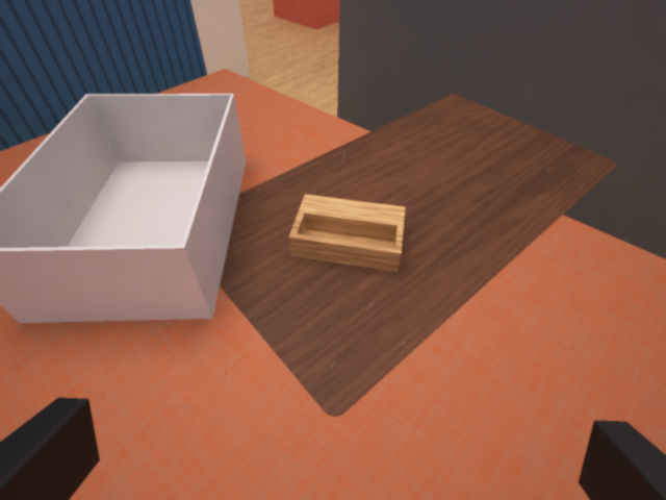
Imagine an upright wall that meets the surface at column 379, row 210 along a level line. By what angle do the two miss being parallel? 90 deg.
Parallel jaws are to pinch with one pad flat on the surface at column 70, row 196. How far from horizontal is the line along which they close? 0 deg.
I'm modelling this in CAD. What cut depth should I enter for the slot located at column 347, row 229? 2.2cm.
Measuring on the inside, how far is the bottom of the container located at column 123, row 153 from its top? 8.2cm.
